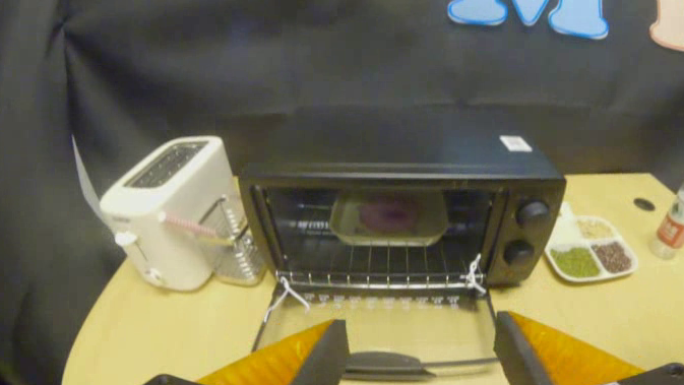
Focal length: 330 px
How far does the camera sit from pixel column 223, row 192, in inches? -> 20.4 inches
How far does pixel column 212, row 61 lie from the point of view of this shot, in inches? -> 22.7 inches
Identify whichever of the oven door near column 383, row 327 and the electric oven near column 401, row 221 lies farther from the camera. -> the electric oven
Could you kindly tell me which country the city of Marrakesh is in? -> Marrakesh is in Morocco.
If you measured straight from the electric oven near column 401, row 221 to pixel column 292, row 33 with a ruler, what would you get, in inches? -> 17.1 inches
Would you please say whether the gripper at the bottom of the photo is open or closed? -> It is open.
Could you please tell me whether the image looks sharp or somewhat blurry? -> Somewhat blurry.
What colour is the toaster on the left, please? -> The toaster is white.
